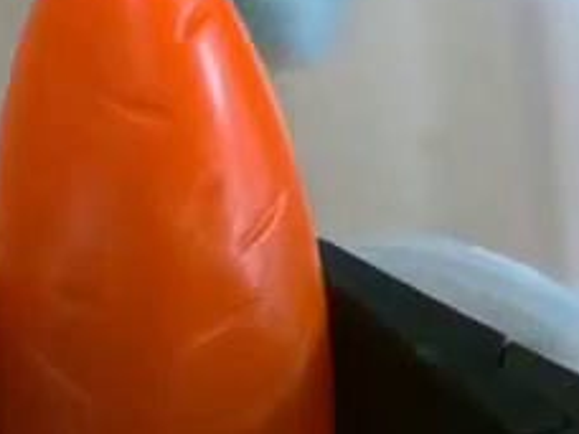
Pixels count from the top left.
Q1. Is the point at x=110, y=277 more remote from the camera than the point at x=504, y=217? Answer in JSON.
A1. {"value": false}

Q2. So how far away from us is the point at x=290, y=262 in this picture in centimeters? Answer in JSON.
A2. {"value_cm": 8.6}

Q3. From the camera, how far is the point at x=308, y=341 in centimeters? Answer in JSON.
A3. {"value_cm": 8.8}

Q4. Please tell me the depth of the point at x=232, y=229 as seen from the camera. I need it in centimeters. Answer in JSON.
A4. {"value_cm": 8.1}

